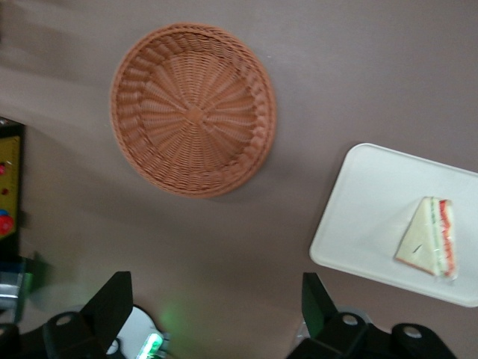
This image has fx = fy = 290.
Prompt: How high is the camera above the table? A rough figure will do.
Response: ~55 centimetres

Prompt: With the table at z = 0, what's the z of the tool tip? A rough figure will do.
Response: ~41 centimetres

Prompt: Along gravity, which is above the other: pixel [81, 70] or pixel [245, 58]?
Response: pixel [245, 58]

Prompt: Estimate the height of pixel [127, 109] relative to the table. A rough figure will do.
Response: ~3 centimetres

